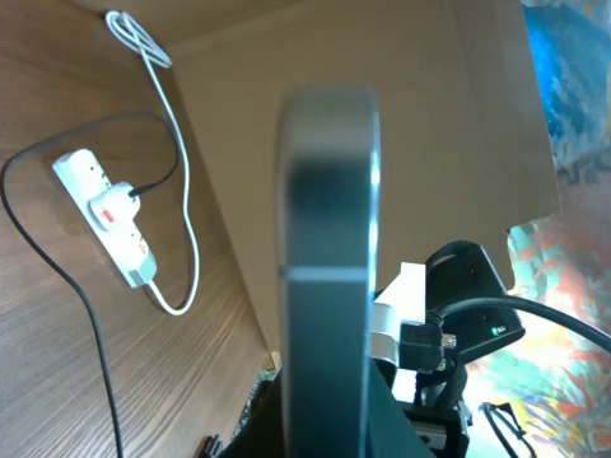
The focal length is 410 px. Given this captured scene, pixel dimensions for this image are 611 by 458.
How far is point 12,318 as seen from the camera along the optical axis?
427 millimetres

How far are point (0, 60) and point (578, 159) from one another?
8.332ft

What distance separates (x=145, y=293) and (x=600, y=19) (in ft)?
8.38

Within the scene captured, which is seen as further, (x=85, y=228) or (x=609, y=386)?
(x=609, y=386)

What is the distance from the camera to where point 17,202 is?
470mm

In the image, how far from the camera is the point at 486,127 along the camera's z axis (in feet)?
2.94

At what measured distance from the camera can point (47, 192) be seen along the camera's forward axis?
0.51 meters

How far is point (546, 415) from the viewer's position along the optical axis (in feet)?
8.29

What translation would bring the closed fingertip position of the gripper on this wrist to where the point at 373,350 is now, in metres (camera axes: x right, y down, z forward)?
(0.018, 0.008, 0.047)

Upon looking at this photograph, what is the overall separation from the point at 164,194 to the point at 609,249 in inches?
99.10

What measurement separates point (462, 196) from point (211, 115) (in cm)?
61.0

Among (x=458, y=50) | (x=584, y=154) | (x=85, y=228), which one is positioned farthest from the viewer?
(x=584, y=154)

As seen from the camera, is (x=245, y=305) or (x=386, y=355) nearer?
(x=386, y=355)

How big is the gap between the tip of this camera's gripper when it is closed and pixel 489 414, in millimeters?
341

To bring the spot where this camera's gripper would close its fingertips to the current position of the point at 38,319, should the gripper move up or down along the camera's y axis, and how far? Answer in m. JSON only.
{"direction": "down", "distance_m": 0.063}

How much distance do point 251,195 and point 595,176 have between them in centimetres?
214.0

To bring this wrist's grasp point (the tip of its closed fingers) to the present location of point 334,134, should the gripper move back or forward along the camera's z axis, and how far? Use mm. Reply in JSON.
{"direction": "back", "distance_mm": 46}

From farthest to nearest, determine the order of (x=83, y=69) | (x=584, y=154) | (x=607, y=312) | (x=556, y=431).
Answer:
(x=556, y=431) > (x=607, y=312) > (x=584, y=154) > (x=83, y=69)

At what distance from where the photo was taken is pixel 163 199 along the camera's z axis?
30.60 inches

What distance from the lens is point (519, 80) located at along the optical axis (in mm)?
859

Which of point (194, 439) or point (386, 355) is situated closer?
point (386, 355)

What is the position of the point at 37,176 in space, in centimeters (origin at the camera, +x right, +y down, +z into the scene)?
(-31.4, -6.2, 50.6)

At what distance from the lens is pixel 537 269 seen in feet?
7.69

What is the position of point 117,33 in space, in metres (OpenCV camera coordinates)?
(-0.336, -0.351, 0.762)

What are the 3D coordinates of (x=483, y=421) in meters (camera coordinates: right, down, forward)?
(0.159, 0.173, 0.356)

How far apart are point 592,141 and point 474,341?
8.204 feet

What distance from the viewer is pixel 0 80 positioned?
494 mm
